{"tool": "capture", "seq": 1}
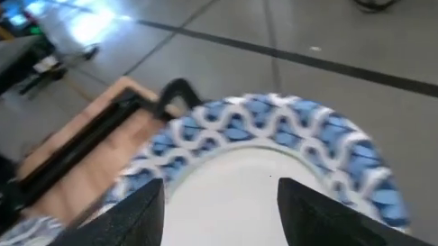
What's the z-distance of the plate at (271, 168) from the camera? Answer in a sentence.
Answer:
From the viewpoint of this photo, the plate at (271, 168) is 0.22 m away.
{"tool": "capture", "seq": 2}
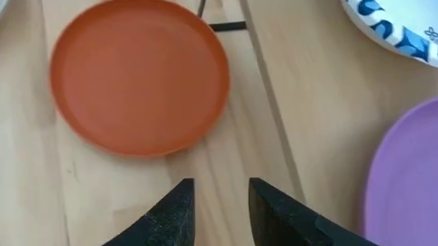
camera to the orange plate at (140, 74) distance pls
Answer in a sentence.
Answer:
The orange plate at (140, 74) lies at roughly 0.34 m from the camera.
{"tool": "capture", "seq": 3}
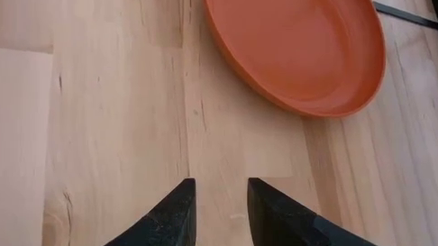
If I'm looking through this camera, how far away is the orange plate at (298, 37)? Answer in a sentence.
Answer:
Looking through the camera, the orange plate at (298, 37) is about 0.29 m away.
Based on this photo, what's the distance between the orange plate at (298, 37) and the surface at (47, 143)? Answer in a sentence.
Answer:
The surface at (47, 143) lies at a distance from the orange plate at (298, 37) of about 0.23 m.
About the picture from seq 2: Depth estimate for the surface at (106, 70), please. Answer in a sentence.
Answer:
The surface at (106, 70) lies at roughly 0.34 m from the camera.
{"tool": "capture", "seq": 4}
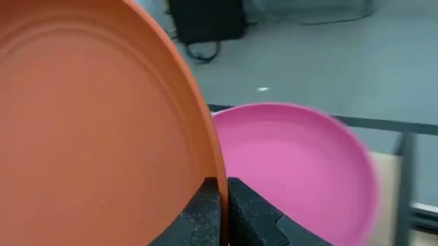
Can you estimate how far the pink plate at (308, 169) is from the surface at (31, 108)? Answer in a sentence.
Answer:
From the surface at (31, 108) to the pink plate at (308, 169) it is 0.22 m.
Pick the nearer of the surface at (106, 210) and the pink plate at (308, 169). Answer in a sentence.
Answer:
The surface at (106, 210) and the pink plate at (308, 169) differ in depth, and the closer of them is the surface at (106, 210).
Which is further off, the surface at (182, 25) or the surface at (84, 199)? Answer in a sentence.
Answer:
Depth comparison of the surface at (182, 25) and the surface at (84, 199): the farther is the surface at (182, 25).
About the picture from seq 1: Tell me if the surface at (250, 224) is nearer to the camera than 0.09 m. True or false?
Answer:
false
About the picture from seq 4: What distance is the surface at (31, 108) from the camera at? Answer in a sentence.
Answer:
The distance between the lens and the surface at (31, 108) is 0.15 m.
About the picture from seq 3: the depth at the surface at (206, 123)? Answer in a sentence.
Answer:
From the lens, the surface at (206, 123) is about 0.23 m away.
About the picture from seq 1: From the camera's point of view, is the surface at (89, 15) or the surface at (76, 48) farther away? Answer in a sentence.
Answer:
When the surface at (76, 48) and the surface at (89, 15) are compared by camera distance, the farther is the surface at (89, 15).
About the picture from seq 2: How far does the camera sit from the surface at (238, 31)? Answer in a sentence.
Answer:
The distance between the camera and the surface at (238, 31) comes out to 0.41 m.
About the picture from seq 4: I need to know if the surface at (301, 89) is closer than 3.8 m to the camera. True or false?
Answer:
true
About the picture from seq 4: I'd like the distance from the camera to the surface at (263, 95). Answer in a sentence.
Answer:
The photo places the surface at (263, 95) at a depth of 1.91 m.
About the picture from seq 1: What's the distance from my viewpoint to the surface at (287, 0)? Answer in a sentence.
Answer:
The distance from the camera to the surface at (287, 0) is 2.33 m.
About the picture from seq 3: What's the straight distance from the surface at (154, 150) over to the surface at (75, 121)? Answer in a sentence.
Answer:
In the real scene, the surface at (154, 150) and the surface at (75, 121) are separated by 0.05 m, point to point.
